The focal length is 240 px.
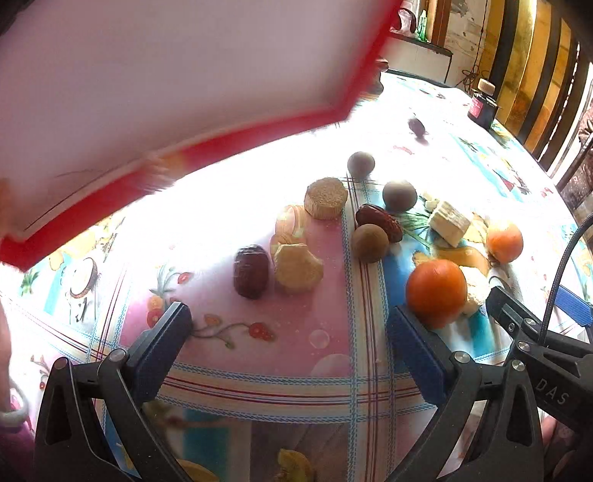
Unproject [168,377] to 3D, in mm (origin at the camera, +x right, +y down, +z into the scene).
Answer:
(-63, 67, 89)

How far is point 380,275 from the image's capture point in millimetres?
128

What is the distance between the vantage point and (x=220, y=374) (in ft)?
0.31

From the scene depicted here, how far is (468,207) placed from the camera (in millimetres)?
166

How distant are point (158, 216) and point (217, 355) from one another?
0.11 metres

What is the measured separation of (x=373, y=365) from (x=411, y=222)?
0.328 ft

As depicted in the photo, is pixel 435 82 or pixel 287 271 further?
pixel 435 82

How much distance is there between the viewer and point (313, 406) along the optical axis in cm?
8.7

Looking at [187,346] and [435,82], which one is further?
[435,82]

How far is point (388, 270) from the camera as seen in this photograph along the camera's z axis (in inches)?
5.10

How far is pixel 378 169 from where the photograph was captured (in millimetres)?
183

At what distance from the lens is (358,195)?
0.16 meters

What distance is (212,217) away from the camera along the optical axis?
0.15 m

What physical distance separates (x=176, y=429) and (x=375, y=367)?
4.00 inches

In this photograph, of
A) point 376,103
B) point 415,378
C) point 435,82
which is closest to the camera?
point 415,378

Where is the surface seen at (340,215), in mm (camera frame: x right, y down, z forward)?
(29, -17, 152)

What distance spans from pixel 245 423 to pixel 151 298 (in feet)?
0.28

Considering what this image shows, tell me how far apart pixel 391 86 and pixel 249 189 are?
380 millimetres

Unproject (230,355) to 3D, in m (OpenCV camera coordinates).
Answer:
(-0.031, 0.055, 0.100)

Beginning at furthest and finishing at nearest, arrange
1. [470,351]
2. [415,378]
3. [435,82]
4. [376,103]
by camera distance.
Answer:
[435,82]
[376,103]
[470,351]
[415,378]

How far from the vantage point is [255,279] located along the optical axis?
0.11 meters

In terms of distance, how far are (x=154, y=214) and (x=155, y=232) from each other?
0.76 inches

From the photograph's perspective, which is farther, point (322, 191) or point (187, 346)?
point (322, 191)
